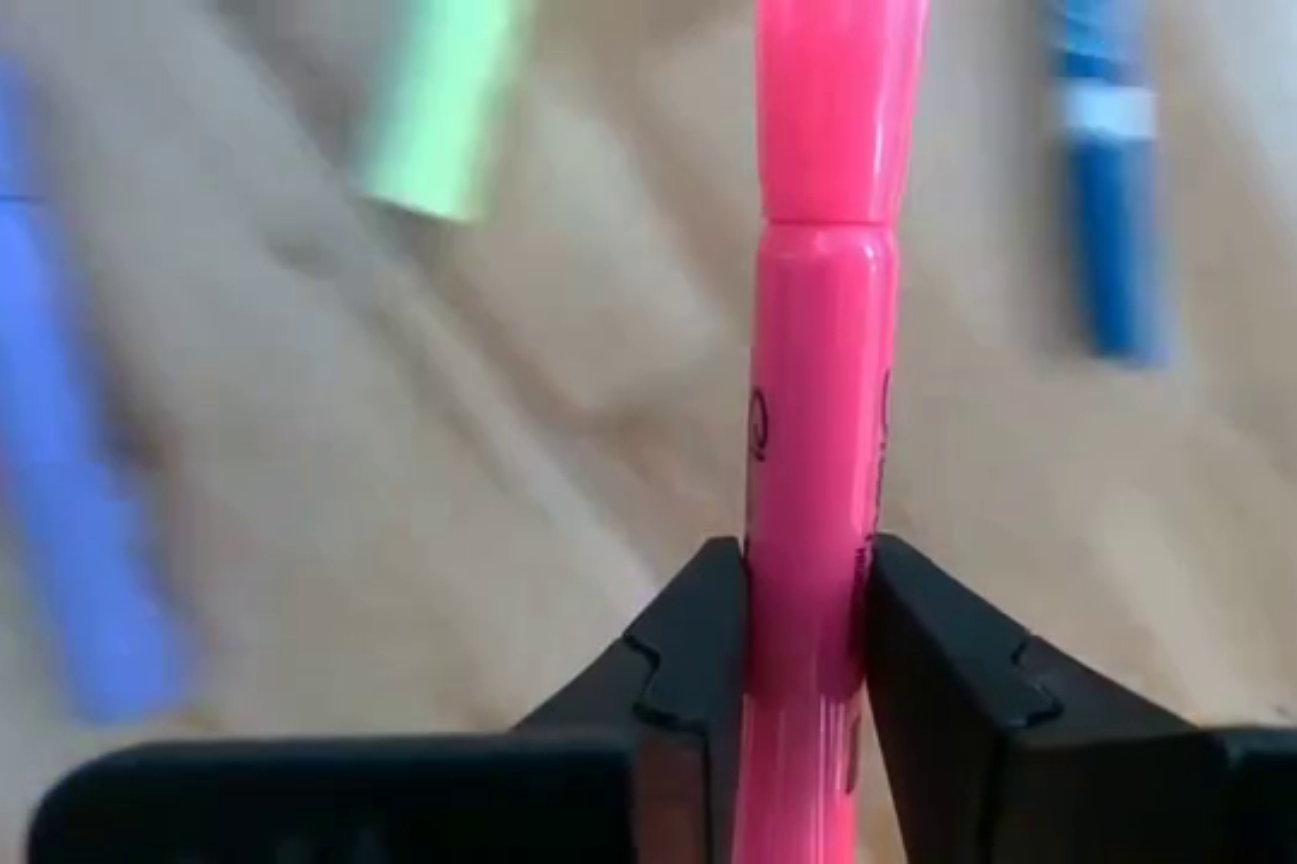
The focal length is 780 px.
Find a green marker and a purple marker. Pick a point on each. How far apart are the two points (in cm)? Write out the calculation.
Green marker: at (427, 157), depth ≈ 13.9 cm
Purple marker: at (75, 513), depth ≈ 13.9 cm
Gap across the image ≈ 9.1 cm
Depth gap = 13.9 - 13.9 = 0.0 cm
Total distance = sqrt(gap across the image^2 + depth gap^2) = sqrt(9.1^2 + 0.0^2) = 9.1 cm
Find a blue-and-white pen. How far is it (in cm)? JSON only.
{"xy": [1091, 70], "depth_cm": 16.5}
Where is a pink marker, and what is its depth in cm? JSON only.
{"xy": [841, 46], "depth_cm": 7.1}
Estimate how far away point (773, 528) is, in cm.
8.3
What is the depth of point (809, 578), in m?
0.08
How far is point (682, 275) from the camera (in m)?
0.16
